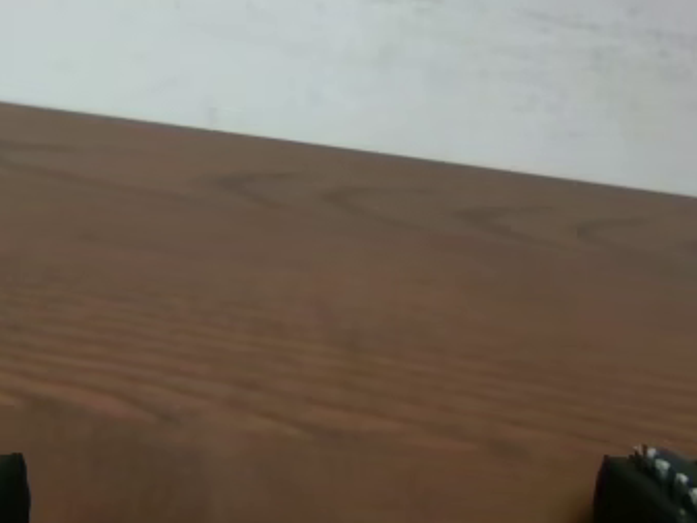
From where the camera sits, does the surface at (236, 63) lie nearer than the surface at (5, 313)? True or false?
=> false
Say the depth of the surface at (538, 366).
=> 0.396 m
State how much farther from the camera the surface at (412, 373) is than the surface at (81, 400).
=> 0.059 m
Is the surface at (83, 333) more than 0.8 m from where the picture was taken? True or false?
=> false
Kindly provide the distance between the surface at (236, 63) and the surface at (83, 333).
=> 0.314 m
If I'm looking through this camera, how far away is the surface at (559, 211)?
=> 0.576 m
